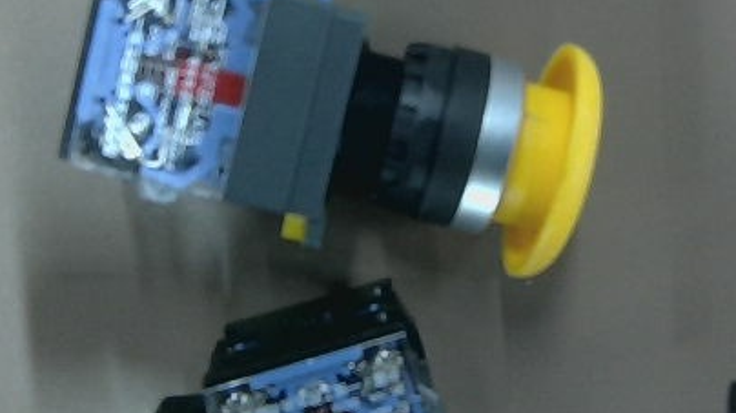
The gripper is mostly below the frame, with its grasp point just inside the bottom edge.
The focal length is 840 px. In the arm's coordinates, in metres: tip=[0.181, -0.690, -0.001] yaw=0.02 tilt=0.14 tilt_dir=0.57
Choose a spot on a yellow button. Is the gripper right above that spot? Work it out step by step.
Yellow button: at (337, 111)
Spot straight below the gripper: (458, 397)
Error right in the picture ≈ -0.023 m
Error up in the picture ≈ 0.058 m
Picture right, in the arm's axes = (cos(yaw), sin(yaw)) = (cos(0.02), sin(0.02)) = (1.000, 0.020)
Picture up, in the arm's axes = (-sin(yaw), cos(yaw)) = (-0.020, 1.000)
Move = error right × picture right + error up × picture up = -0.023 × (1.000, 0.020) + 0.058 × (-0.020, 1.000) = (-0.024, 0.058) m
Goal = tip + move = (0.181, -0.690) + (-0.024, 0.058) = (0.157, -0.632) m
Distance to move = √((-0.024)² + 0.058²) = 0.063 m
Lined up (within 0.02 m)? 0.063 ≥ 0.02, so no
